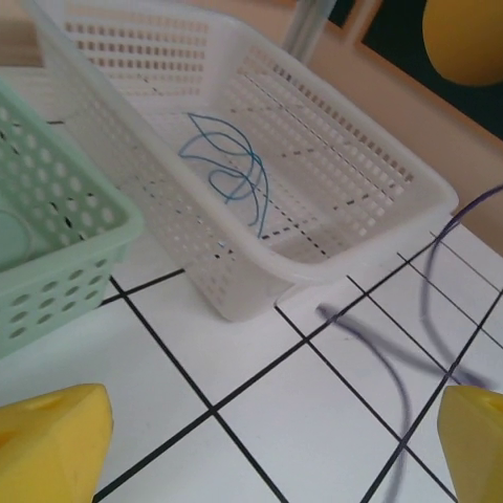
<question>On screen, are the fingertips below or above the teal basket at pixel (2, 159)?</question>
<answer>below</answer>
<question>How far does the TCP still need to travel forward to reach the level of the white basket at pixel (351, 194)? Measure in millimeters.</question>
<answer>353 millimeters</answer>
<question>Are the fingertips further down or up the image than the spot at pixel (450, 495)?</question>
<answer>up</answer>
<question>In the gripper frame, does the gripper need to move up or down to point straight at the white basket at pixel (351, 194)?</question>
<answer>down</answer>
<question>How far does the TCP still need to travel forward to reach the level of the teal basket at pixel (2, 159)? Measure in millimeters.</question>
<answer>210 millimeters</answer>
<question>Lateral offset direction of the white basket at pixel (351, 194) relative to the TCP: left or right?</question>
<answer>right</answer>
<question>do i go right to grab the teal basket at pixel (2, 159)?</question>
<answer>no</answer>
